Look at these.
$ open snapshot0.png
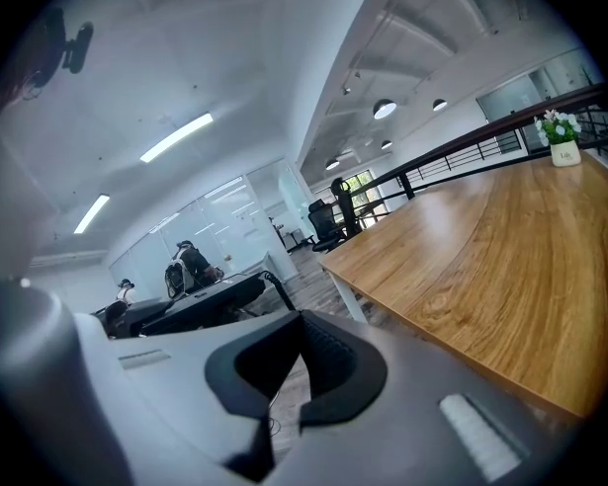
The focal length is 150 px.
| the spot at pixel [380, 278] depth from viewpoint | 0.3m |
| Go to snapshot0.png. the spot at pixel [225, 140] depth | 2.5m |
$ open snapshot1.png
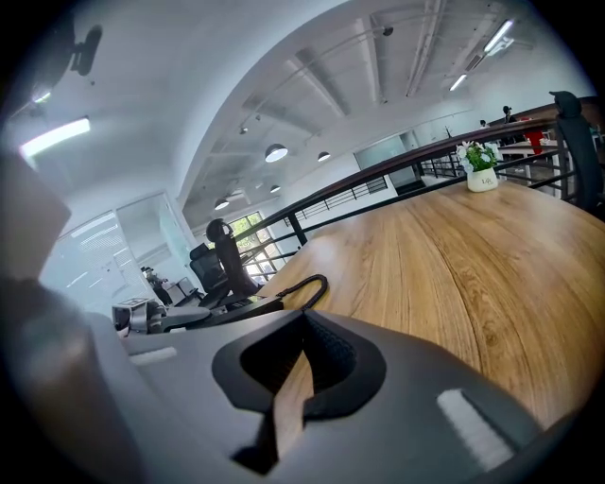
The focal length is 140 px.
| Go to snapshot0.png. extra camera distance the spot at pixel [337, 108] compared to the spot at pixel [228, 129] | 0.8m |
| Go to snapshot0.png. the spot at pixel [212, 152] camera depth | 2.5m |
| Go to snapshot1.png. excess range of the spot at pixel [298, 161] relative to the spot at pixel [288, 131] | 1.8m |
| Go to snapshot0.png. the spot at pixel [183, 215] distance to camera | 2.6m |
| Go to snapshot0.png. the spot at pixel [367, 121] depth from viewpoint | 4.3m |
